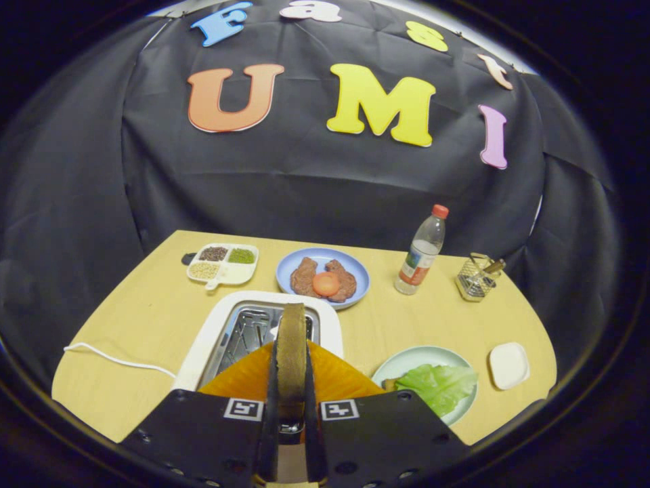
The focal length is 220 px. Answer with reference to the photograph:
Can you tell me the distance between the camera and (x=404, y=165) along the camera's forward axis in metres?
0.663

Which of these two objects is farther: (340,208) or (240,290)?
(340,208)

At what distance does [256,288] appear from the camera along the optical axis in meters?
0.437

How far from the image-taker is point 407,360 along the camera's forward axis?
298 millimetres

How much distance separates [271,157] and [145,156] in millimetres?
460

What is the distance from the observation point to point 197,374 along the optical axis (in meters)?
0.105

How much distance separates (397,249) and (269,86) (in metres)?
0.802

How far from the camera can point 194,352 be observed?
122 mm

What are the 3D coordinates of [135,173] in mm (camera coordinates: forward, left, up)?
(504, 647, 294)

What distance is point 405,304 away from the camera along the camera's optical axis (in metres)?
0.452

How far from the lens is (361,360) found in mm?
305

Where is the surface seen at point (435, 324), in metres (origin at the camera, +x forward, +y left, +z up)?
(0.395, -0.244, -0.194)

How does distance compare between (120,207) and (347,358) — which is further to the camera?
(120,207)

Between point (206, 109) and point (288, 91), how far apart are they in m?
0.271

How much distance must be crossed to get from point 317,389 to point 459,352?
408 mm

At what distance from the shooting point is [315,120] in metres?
0.577

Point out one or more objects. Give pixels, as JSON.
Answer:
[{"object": "upright bread slice", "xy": [291, 346]}]
